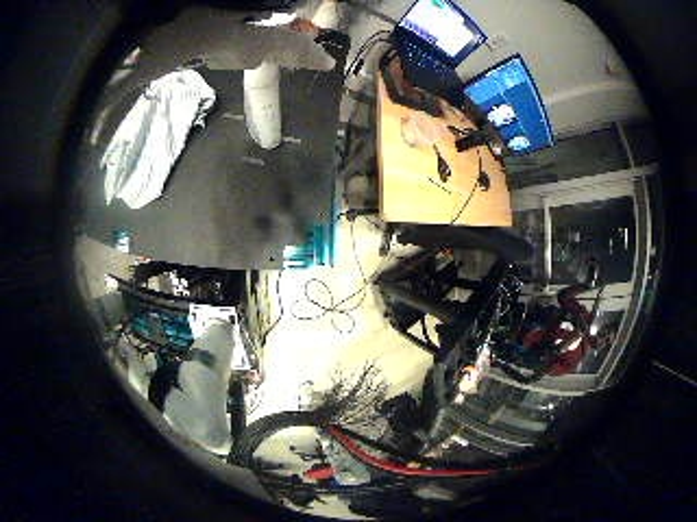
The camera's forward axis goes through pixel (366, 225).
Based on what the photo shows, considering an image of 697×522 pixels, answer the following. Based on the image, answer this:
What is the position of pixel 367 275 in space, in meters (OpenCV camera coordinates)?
(-0.031, 0.435, 1.244)

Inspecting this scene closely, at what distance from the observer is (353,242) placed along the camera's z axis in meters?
1.224

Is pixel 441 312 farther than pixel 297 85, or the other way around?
pixel 441 312

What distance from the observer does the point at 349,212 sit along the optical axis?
1117 millimetres

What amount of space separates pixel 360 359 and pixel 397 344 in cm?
39.2

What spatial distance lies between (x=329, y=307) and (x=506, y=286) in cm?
124.7

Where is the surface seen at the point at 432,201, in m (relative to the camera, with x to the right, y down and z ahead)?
(0.210, -0.063, 0.539)

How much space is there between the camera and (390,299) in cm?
105.7

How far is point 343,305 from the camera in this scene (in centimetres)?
112.4

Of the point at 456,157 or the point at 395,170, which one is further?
the point at 456,157

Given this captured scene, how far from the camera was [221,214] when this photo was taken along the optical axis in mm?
240

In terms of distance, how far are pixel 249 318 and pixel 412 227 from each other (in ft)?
2.956

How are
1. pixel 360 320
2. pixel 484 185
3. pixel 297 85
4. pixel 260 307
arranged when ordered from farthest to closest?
pixel 360 320 → pixel 260 307 → pixel 484 185 → pixel 297 85

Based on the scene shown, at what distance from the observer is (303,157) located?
33.2 centimetres

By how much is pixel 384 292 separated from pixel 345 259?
14.53 inches

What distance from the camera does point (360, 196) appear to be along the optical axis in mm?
1260

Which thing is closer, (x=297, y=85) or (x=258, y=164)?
(x=258, y=164)

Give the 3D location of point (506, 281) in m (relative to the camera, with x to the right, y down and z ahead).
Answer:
(0.915, 0.421, 0.860)

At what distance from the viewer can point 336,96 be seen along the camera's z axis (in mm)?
386

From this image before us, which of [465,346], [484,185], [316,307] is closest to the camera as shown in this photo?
[465,346]

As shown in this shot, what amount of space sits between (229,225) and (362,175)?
1.114 m

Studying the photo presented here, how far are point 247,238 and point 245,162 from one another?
15.4 centimetres

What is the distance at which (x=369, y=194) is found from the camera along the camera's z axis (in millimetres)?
1303
